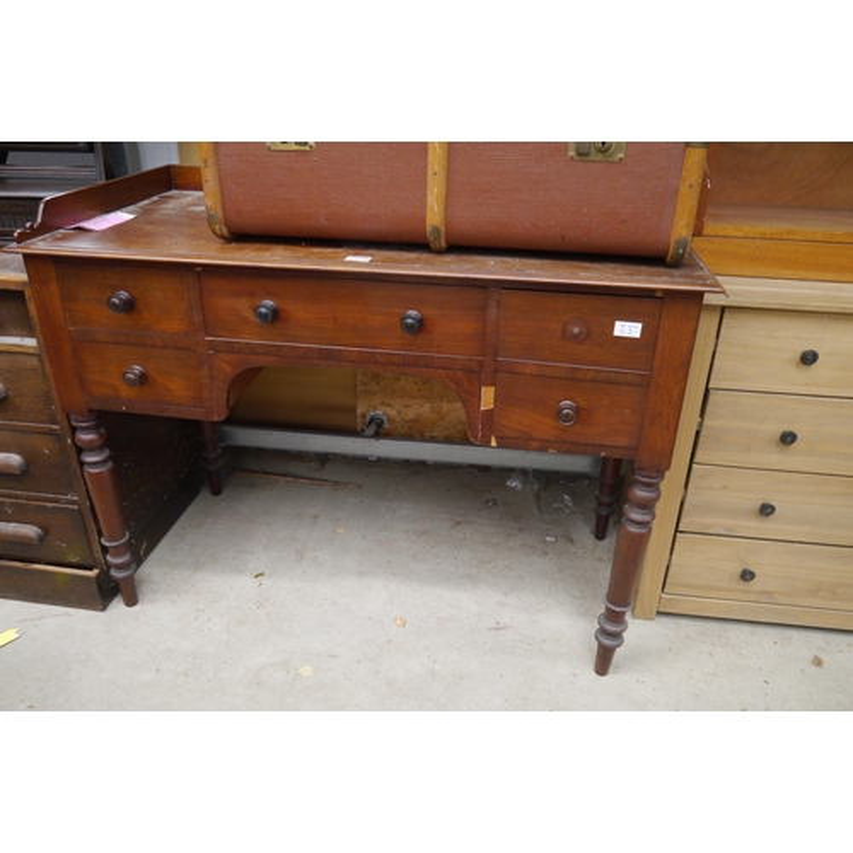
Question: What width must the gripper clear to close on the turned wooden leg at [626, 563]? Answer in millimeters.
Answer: 55 mm

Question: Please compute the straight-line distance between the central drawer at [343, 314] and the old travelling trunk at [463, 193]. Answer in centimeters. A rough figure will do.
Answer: 29 cm

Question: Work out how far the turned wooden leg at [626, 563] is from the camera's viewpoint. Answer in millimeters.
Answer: 1994 mm

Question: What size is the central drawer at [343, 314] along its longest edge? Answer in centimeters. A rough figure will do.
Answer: 48 cm

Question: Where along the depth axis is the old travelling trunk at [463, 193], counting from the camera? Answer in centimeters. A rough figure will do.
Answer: 182 cm

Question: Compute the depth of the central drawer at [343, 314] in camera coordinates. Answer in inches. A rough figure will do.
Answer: 73 in

